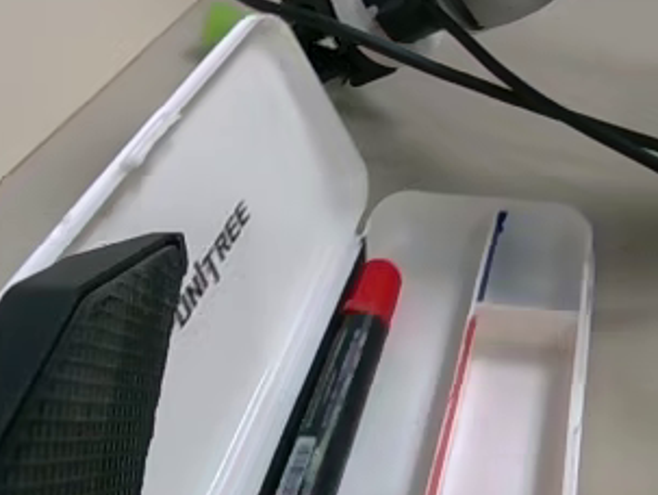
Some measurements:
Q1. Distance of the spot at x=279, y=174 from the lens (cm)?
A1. 29 centimeters

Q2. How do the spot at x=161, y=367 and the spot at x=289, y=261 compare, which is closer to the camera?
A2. the spot at x=161, y=367

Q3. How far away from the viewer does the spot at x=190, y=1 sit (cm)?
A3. 56 centimeters

